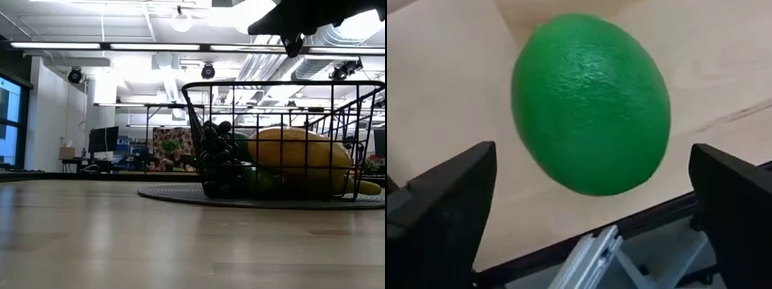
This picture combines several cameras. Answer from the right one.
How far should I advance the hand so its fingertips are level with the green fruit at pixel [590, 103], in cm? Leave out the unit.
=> 2.5
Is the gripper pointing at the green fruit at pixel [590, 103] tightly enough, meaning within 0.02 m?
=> yes
